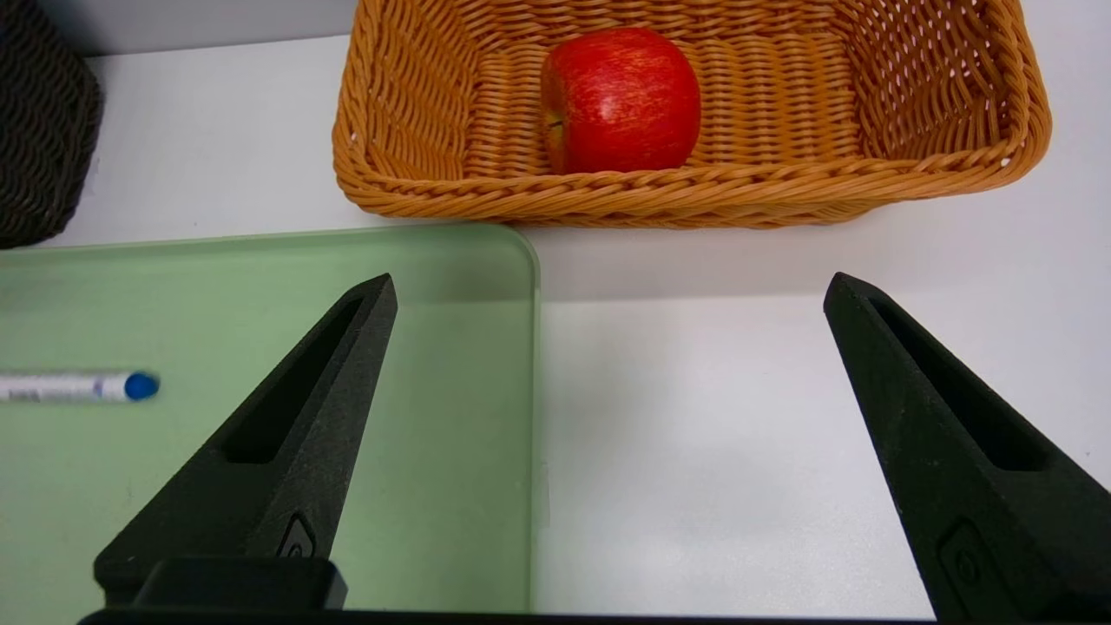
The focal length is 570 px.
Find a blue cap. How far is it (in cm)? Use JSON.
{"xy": [141, 385], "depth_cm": 31.2}
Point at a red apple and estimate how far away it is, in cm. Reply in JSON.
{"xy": [621, 101], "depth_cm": 24.5}
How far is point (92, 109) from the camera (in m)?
0.38
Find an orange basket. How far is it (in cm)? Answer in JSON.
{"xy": [693, 187], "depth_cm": 22.4}
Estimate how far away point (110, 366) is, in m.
0.32
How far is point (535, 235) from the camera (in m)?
0.33
